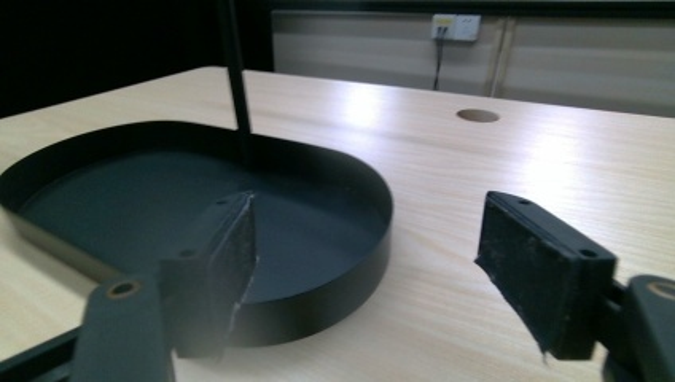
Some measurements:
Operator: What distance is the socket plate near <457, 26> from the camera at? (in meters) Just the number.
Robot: 1.248
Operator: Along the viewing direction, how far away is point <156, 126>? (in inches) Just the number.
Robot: 13.0
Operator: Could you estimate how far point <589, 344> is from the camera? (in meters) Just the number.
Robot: 0.071
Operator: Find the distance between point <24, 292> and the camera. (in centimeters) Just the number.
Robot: 18.8
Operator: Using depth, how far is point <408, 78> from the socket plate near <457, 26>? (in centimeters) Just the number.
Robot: 27.3
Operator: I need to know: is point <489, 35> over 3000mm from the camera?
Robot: nope
